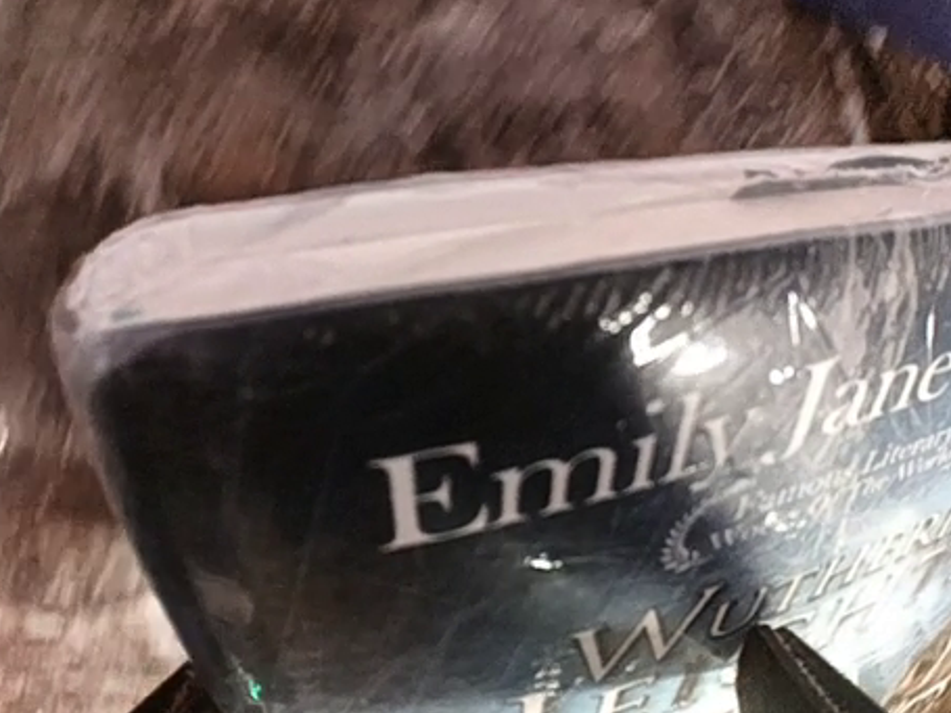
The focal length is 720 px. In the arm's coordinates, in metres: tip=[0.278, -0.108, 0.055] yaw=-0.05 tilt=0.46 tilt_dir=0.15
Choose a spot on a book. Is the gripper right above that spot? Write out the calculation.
Book: at (473, 452)
Going straight down, the gripper lands at: (502, 677)
Offset right in the picture: about -0.011 m
Offset up in the picture: about 0.052 m
Picture right, in the arm's axes = (cos(yaw), sin(yaw)) = (cos(-0.05), sin(-0.05)) = (0.999, -0.050)
Picture up, in the arm's axes = (-sin(yaw), cos(yaw)) = (0.050, 0.999)
Move = offset right * picture right + offset up * picture up = -0.011 * (0.999, -0.050) + 0.052 * (0.050, 0.999) = (-0.008, 0.052) m
Goal = tip + move = (0.278, -0.108) + (-0.008, 0.052) = (0.270, -0.056) m
Distance to move = sqrt((-0.008)^2 + 0.052^2) = 0.053 m
Lined up (within 0.02 m)? 0.053 >= 0.02, so no
